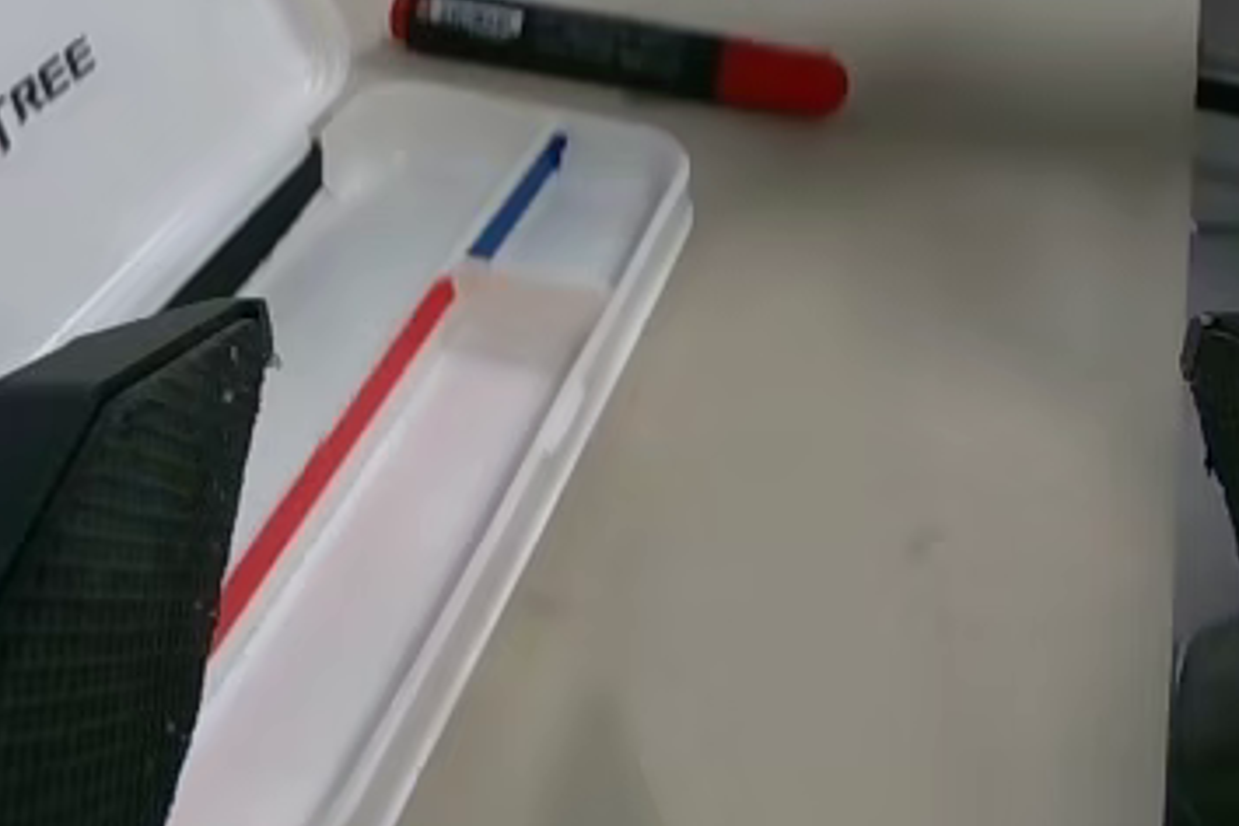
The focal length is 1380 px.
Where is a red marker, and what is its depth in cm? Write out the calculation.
Location: (505, 33)
Endpoints: (395, 13), (843, 90)
Size in pixels = sqrt((843 - 395)^2 + (90 - 13)^2) = 455 px
Physical size: about 12.7 cm
Depth = focal length * physical size / size in pixels = 1380 * 12.7 / 455 = 38.5 cm
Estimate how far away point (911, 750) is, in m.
0.224
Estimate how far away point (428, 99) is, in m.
0.344
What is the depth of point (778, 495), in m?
0.265
